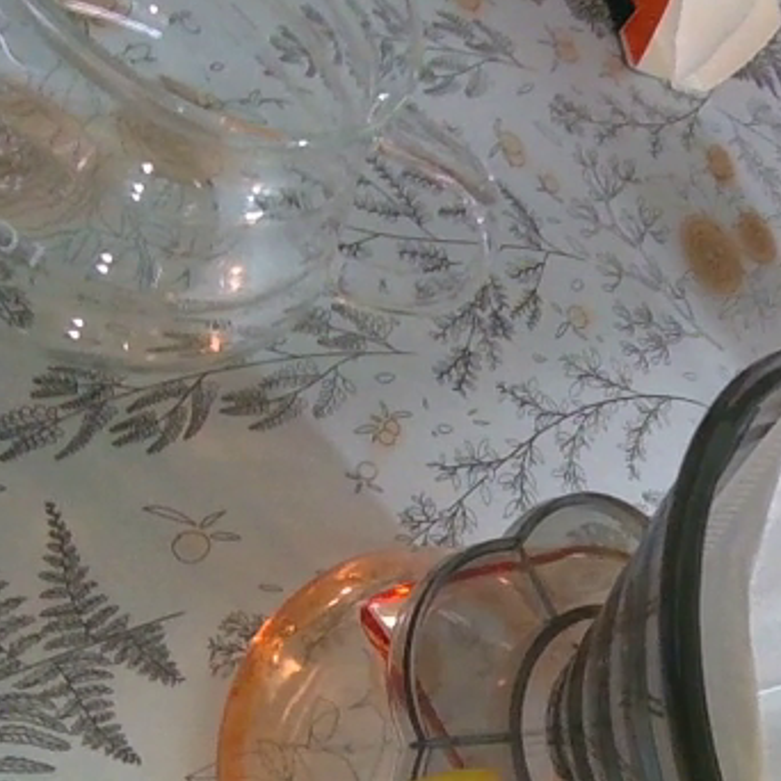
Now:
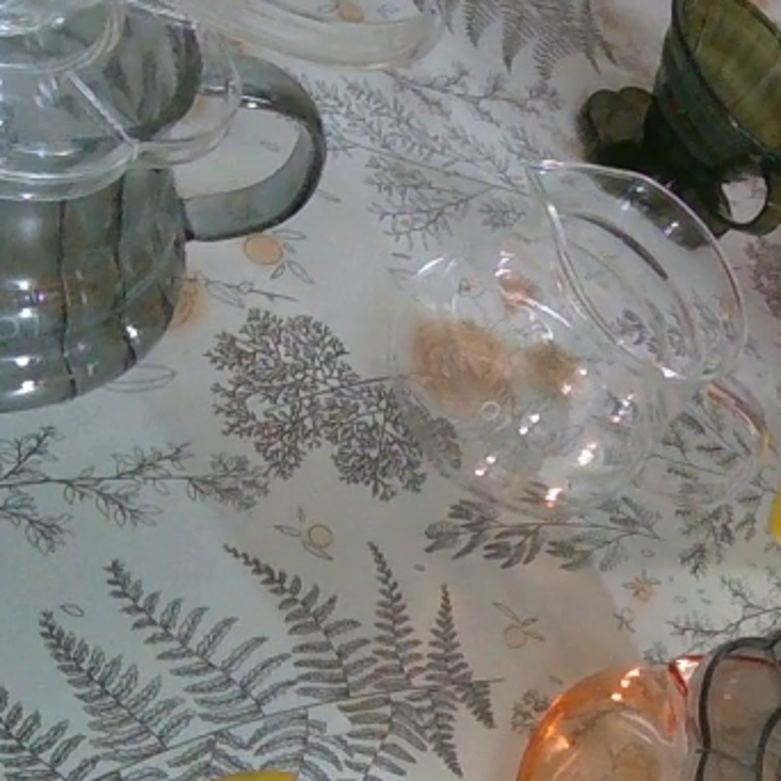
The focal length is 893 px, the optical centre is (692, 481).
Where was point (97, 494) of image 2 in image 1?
out of view
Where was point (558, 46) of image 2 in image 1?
out of view
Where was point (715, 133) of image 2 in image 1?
out of view
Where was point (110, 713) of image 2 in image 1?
out of view
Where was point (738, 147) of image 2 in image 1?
out of view
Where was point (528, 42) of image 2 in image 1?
out of view
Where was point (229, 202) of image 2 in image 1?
out of view
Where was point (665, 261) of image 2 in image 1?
out of view
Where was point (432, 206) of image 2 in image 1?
out of view
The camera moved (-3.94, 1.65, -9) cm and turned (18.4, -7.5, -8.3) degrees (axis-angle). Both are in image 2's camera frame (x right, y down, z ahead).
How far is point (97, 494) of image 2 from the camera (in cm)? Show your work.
Match in image 1: out of view, so can't triangulate
Depth by eye: about 23.7 cm
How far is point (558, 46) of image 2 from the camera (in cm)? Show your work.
Match in image 1: out of view, so can't triangulate
Depth by eye: about 45.9 cm
